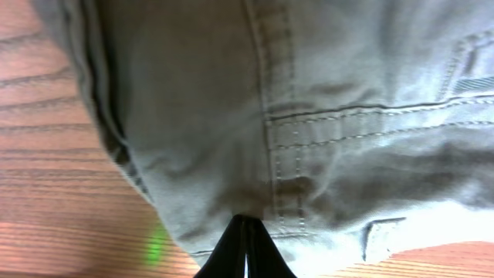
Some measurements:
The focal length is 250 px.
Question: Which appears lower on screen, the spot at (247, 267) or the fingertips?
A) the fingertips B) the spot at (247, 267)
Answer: B)

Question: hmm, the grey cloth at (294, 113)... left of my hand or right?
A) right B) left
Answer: A)

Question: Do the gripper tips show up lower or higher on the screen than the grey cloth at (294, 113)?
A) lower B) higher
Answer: A)

